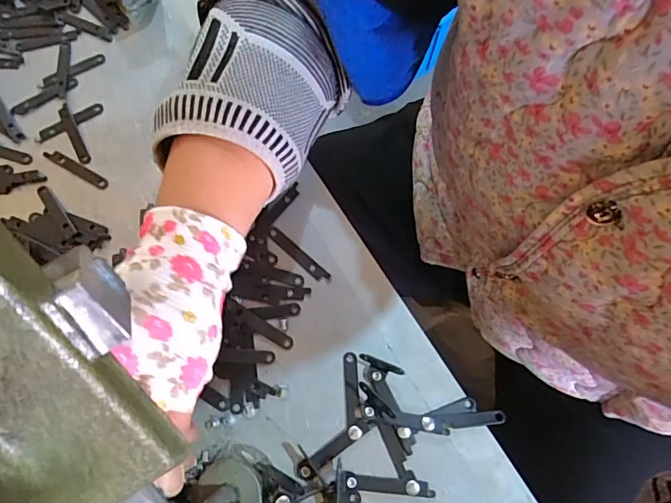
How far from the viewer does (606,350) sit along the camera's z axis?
291mm

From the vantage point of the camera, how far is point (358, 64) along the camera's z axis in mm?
295

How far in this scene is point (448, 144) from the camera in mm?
329

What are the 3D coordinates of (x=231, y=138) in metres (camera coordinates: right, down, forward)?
(-0.057, -0.062, 0.258)

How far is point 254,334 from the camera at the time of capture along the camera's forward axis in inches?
12.18

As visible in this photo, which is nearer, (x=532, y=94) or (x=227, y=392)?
(x=532, y=94)

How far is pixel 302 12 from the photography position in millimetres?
286

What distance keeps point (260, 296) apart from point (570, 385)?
0.294 metres

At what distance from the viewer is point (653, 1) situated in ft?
0.591

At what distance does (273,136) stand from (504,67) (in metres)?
0.126

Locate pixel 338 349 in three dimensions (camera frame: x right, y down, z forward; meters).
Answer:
(0.002, 0.064, 0.307)

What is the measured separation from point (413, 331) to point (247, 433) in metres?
0.124

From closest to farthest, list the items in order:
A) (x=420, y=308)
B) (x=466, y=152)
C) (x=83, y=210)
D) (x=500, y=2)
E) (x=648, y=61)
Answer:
(x=648, y=61) → (x=500, y=2) → (x=466, y=152) → (x=83, y=210) → (x=420, y=308)

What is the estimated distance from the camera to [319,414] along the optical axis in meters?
0.295

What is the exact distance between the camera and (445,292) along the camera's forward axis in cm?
52.4

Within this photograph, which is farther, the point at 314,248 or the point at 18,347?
the point at 314,248

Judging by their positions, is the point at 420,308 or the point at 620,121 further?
the point at 420,308

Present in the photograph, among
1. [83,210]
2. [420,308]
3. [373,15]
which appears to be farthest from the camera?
[420,308]

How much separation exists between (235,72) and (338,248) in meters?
0.131

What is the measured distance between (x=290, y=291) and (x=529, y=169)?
166 mm

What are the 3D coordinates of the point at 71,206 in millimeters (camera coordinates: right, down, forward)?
(-190, -32, 337)

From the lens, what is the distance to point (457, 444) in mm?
288

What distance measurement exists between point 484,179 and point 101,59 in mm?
307
